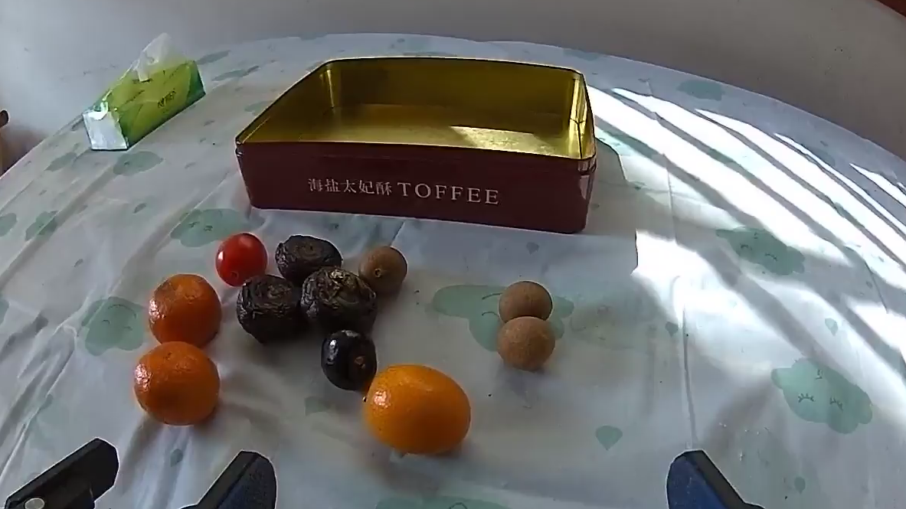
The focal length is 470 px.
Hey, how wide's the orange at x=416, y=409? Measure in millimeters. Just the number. 42
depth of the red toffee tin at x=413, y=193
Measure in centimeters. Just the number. 27.8
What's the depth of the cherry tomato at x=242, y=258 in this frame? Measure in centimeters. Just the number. 23.4
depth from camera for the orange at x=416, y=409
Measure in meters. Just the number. 0.169
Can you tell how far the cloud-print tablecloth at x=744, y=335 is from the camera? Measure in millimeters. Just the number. 230
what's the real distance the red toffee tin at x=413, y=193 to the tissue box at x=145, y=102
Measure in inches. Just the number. 14.8
